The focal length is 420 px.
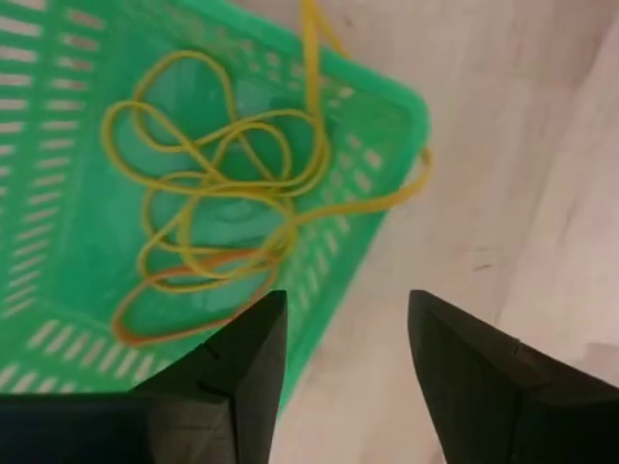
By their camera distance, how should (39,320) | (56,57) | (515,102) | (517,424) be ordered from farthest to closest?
(39,320), (515,102), (56,57), (517,424)

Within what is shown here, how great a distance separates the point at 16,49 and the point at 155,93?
0.149 feet

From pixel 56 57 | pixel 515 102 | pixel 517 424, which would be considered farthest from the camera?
pixel 515 102

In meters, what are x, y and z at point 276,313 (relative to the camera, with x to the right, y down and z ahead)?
(-0.007, 0.018, 0.090)

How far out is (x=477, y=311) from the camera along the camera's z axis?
184mm

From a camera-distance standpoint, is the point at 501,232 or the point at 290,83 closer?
the point at 290,83

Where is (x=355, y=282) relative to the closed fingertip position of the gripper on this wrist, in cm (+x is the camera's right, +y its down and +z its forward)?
(0.8, 0.2, 7.1)

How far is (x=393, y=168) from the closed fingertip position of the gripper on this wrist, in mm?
39

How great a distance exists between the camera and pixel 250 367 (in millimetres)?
66

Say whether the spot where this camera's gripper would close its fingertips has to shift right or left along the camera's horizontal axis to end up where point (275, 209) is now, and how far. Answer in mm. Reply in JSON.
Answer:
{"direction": "left", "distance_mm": 25}

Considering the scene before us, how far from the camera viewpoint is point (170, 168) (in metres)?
0.16

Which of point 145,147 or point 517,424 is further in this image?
point 145,147

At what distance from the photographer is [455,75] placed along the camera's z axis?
152 mm

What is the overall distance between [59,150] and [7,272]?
4.9 centimetres

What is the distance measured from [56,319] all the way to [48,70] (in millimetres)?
106

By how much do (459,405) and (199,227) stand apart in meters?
0.12

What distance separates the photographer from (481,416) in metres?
0.07

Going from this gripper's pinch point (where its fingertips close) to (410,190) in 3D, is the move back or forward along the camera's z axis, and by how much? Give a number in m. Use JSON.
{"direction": "forward", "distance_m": 0.057}

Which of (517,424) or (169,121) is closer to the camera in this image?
(517,424)

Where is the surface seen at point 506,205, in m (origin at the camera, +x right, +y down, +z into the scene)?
(0.080, -0.011, 0.168)

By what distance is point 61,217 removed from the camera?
16.5 centimetres

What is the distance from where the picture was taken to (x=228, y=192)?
16.0 centimetres

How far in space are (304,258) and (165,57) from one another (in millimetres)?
88

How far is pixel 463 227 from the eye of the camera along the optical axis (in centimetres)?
17.1

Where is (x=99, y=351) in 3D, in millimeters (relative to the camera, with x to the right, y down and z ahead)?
(-89, 51, 178)

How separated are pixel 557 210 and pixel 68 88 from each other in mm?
187

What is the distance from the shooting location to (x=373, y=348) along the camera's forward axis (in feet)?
0.63
